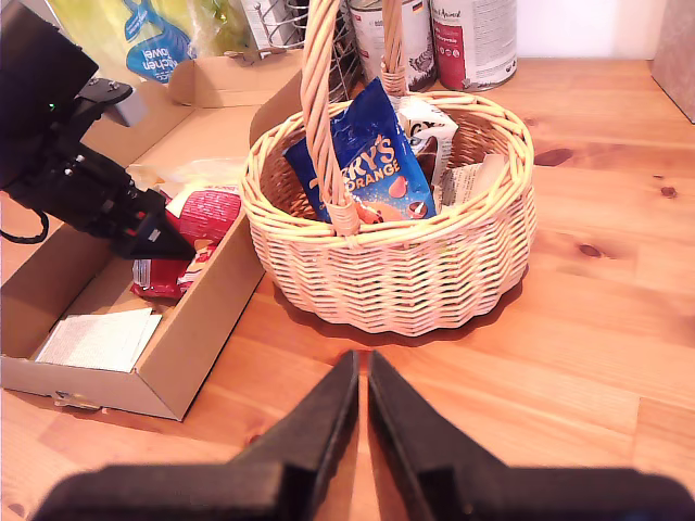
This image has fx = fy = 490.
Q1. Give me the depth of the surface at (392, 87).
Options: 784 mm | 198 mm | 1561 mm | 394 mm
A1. 394 mm

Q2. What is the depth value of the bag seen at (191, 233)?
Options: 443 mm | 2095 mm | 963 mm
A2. 443 mm

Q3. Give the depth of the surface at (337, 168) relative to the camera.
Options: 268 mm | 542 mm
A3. 268 mm

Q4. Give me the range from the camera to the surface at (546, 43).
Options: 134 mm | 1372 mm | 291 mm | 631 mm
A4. 631 mm

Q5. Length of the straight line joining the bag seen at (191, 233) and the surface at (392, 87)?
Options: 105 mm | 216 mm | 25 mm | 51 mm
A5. 216 mm

